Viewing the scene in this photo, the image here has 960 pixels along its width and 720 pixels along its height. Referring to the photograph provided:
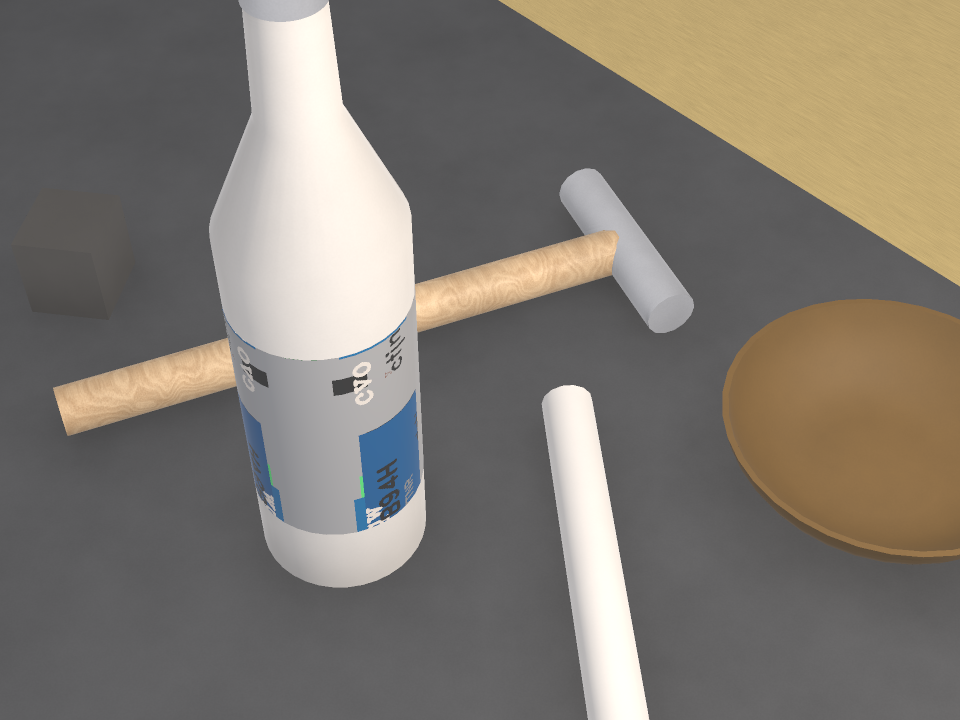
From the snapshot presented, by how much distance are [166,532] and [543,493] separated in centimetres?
17.8

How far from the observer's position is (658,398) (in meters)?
0.736

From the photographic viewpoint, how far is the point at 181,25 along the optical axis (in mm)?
962

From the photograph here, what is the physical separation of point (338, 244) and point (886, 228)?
4.627 ft

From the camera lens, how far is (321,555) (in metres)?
0.641

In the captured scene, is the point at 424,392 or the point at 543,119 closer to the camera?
the point at 424,392

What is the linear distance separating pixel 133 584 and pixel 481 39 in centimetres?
45.4

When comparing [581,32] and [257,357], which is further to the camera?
[581,32]

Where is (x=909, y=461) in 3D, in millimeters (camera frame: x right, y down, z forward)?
(207, 49, 702)

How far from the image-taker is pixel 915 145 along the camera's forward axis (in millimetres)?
1921

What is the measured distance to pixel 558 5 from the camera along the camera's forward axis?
84.53 inches

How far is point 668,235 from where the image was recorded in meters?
0.819

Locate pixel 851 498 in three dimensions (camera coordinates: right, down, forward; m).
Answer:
(0.175, 0.065, 0.687)

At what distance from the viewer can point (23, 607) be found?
0.651m

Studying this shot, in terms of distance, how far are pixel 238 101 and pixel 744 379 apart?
1.255 feet

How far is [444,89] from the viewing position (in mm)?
913
